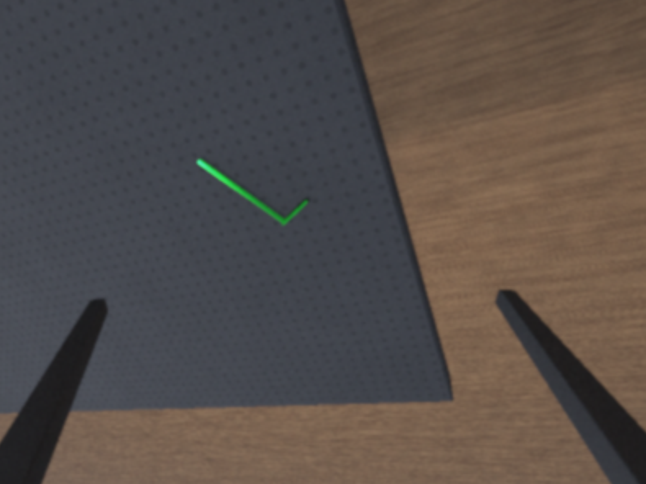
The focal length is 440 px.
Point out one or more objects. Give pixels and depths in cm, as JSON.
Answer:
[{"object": "hex key", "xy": [247, 195], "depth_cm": 28.8}]

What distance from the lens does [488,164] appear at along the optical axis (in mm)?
1030

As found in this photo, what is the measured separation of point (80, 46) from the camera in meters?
0.234

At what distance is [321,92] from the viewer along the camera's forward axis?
242 millimetres

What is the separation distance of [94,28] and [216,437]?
81.57 inches

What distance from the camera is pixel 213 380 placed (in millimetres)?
438

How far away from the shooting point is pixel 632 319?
50.44 inches

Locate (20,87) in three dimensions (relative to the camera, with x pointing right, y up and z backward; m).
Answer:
(-0.195, 0.100, -0.253)

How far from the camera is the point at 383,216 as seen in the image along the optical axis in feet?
0.958

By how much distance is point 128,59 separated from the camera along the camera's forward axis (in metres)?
0.237

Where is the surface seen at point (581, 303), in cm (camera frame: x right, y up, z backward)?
(65.0, -15.0, -126.4)

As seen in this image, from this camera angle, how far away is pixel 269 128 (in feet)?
0.847
